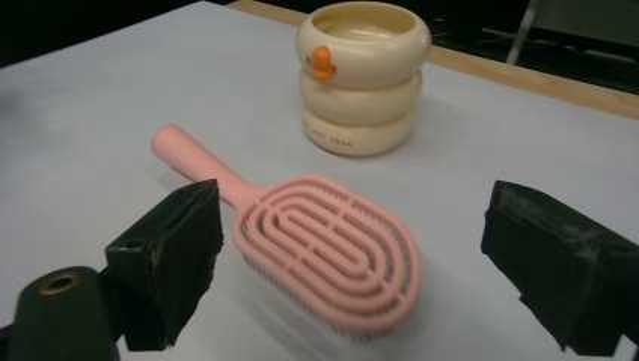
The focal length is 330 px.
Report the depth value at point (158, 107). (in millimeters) I'd say 347 millimeters.
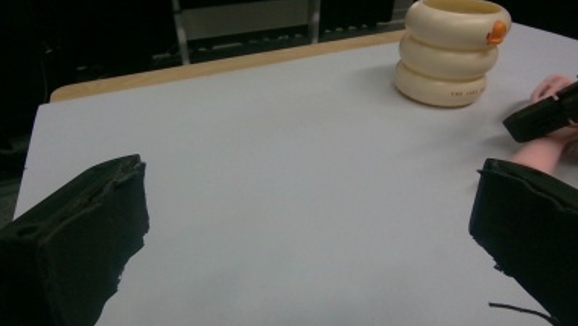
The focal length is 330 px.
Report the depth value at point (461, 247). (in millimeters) I'd say 227 millimeters.
